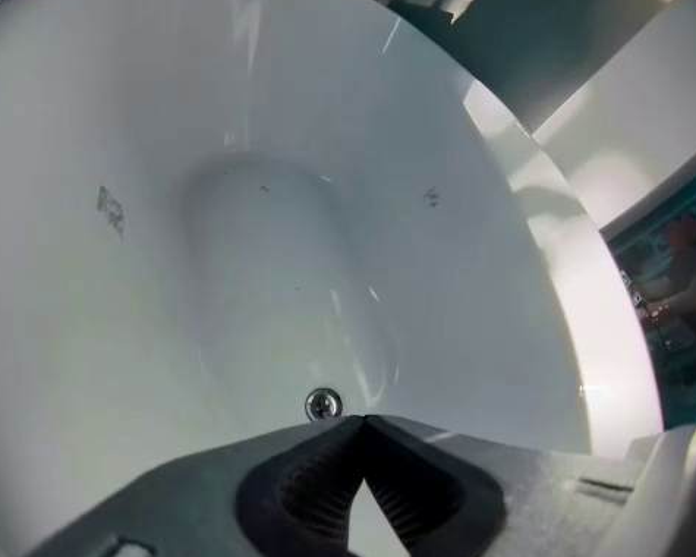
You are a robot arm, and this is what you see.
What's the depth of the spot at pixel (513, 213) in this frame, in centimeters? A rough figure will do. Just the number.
29
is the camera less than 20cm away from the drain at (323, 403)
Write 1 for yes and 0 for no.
0
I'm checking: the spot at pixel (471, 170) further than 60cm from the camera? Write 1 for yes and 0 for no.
0
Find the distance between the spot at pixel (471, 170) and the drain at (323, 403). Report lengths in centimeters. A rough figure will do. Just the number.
50
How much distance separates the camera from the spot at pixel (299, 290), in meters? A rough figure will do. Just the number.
0.46
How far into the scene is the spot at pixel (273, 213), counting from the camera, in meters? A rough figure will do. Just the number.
0.54
